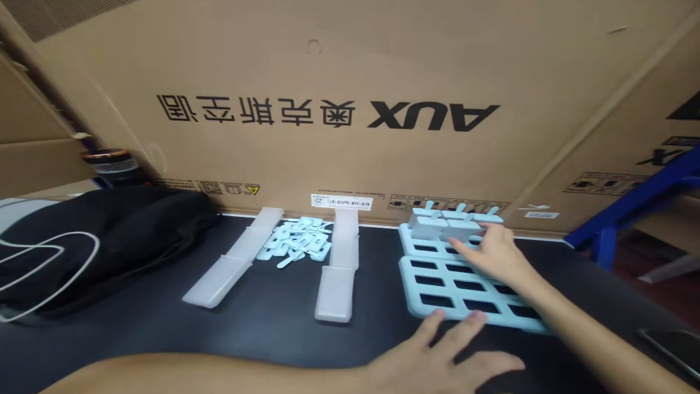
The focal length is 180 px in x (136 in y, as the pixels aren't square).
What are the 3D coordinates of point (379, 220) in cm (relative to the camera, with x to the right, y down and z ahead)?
(7.7, 8.4, 49.7)

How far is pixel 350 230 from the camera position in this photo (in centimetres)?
38.2

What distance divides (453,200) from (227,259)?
475mm

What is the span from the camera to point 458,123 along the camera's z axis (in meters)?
0.318

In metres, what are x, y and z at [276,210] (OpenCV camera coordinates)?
(-0.186, 0.046, 0.449)

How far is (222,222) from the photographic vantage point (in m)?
0.445

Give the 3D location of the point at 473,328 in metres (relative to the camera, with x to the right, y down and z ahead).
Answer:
(0.133, 0.189, 0.207)

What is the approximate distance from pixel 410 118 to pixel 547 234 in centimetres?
54.4

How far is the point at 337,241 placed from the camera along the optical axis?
0.359 metres

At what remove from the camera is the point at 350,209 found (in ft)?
1.410

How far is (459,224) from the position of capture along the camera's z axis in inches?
14.94

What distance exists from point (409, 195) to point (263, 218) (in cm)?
34.2

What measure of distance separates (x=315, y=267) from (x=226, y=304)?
0.149 meters

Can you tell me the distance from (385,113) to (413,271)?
36.1 cm

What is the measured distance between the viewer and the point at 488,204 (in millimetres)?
431

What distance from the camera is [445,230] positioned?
0.415 metres

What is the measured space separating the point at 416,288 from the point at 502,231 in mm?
202

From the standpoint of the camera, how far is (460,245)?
34.8 cm
